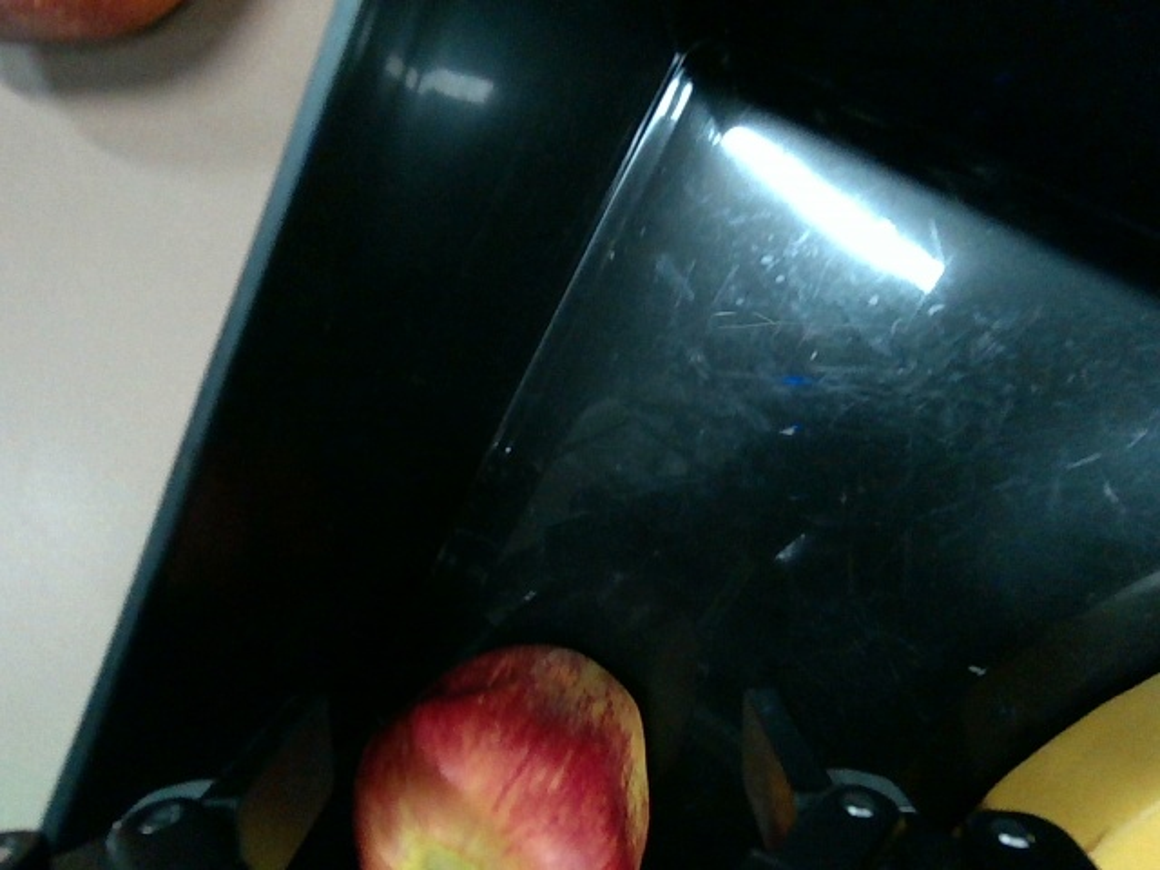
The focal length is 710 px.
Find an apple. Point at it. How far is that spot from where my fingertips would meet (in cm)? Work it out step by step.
Where the fingertips would meet: at (541, 708), depth ≈ 16.4 cm
Apple: at (513, 769), depth ≈ 14.8 cm
Ahead = object depth − fingertip depth = 14.8 − 16.4 = -1.6 cm
Right of the fingertips ≈ -0.5 cm
Down from the fingertips ≈ 0.7 cm
Straight-line distance = √(ahead² + right² + down²) = √((-1.6)² + (-0.5)² + 0.7²) = 1.8 cm
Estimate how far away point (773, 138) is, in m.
0.167
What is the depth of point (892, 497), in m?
0.171
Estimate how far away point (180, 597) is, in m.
0.122
